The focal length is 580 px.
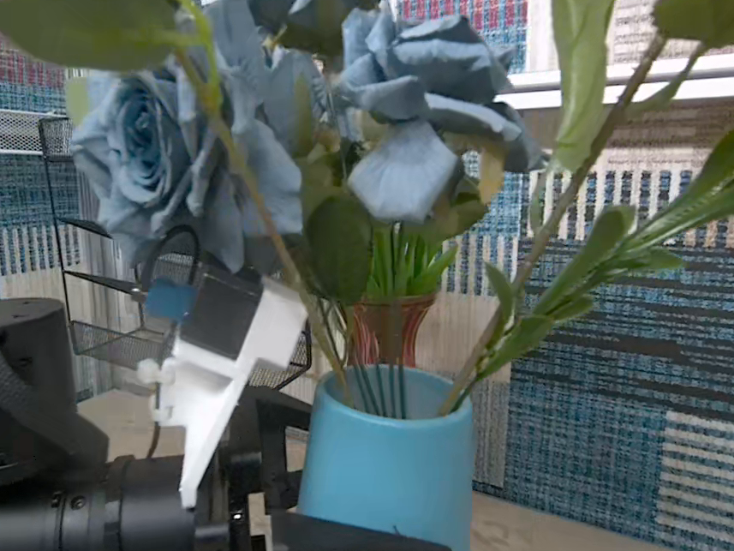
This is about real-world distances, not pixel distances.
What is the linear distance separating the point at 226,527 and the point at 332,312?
9.6 cm

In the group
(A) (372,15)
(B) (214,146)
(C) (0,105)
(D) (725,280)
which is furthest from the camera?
(C) (0,105)

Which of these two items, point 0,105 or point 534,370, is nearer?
point 534,370

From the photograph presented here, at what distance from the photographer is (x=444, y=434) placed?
0.242 m

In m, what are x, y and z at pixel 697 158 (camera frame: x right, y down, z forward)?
(0.277, -0.091, 0.530)

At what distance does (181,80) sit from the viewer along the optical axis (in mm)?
185

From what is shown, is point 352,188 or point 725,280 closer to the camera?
point 352,188

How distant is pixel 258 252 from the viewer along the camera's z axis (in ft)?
0.718

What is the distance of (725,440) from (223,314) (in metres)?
0.510

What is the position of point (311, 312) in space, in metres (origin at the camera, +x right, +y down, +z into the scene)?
(-0.024, 0.015, 0.236)

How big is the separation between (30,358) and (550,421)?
0.525 m

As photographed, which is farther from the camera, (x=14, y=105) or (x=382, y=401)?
(x=14, y=105)

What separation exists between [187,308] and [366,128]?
9.6cm

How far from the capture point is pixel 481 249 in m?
0.628

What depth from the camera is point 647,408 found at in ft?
1.882

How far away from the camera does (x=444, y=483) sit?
0.242 m

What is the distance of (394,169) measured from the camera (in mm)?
225

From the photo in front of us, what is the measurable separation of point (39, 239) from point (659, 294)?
31.27 inches

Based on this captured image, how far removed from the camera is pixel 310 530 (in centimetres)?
21.7

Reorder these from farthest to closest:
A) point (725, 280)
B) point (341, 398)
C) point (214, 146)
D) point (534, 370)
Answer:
point (534, 370)
point (725, 280)
point (341, 398)
point (214, 146)

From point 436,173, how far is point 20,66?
2.580 ft

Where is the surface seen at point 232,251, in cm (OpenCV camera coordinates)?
(-5.0, -0.8, 20.9)

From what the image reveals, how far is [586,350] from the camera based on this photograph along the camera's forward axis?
593 millimetres
